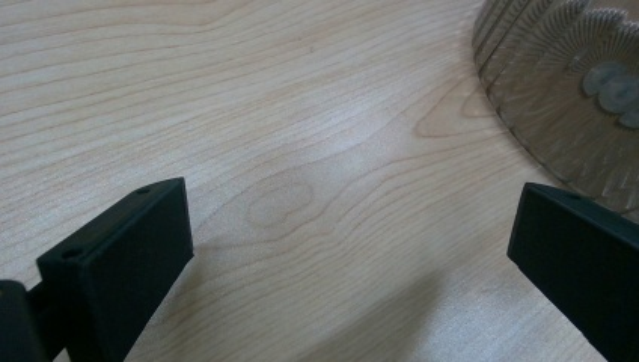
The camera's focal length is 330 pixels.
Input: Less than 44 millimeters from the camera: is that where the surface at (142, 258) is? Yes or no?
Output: No.
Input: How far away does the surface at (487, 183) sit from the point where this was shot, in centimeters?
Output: Approximately 13.3 centimeters.
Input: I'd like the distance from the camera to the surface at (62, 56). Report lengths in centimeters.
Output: It's 12.9 centimeters away.
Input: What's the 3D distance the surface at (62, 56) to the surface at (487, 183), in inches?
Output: 7.0 inches
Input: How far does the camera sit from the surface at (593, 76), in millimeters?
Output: Maybe 115 millimeters.
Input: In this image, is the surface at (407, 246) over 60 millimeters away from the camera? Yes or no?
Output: Yes.
